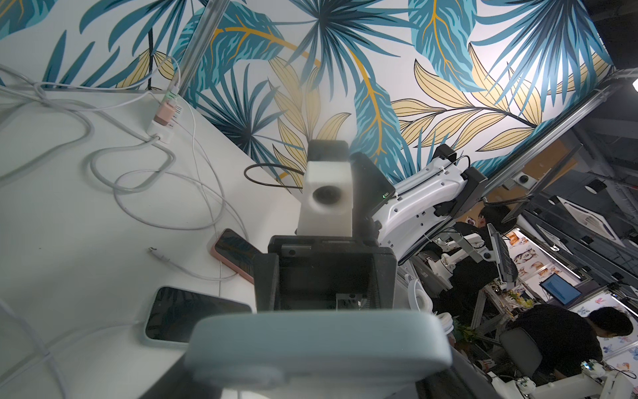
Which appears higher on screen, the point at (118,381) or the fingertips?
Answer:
The fingertips
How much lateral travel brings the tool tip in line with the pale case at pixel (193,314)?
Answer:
Left: 17.8 cm
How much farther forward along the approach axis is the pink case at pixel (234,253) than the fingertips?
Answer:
28.4 cm
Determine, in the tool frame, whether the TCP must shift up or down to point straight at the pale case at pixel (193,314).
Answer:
Down
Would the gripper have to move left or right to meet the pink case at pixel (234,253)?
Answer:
Left
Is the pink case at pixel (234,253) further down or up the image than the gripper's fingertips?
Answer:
Up
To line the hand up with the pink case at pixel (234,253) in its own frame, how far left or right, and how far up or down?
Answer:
Left: 16.5 cm, then down: 20.2 cm
